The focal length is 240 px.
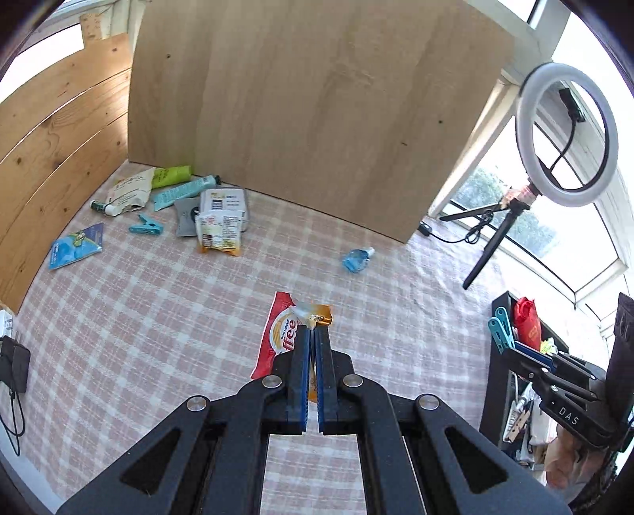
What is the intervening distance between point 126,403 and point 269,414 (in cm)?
22.7

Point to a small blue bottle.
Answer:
(357, 260)

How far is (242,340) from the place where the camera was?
0.806ft

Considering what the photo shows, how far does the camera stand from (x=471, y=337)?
0.325m

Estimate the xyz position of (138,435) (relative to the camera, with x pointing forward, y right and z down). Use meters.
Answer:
(0.155, -0.178, 0.171)

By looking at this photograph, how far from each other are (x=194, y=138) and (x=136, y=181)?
4.51 inches

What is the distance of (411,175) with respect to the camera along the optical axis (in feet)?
1.008

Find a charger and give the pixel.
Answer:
(14, 363)

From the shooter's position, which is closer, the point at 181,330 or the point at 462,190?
the point at 181,330

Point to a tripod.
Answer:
(491, 248)

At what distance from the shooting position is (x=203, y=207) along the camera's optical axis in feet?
0.957

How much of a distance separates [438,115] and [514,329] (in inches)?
13.83

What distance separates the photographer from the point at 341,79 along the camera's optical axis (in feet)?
0.765

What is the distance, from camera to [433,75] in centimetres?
20.4

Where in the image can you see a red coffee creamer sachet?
(283, 333)

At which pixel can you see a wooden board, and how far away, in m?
(309, 99), 0.257 m

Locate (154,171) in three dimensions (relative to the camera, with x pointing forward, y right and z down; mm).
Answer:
(304, -252, -154)

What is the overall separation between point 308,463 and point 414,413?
0.657 ft

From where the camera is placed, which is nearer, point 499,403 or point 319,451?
point 319,451

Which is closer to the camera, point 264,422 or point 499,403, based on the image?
point 264,422

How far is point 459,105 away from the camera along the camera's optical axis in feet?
0.731

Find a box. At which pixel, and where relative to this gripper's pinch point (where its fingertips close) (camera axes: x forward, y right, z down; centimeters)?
[222,204], offset (17.1, -12.1, -12.0)

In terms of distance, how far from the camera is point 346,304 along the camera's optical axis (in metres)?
0.301
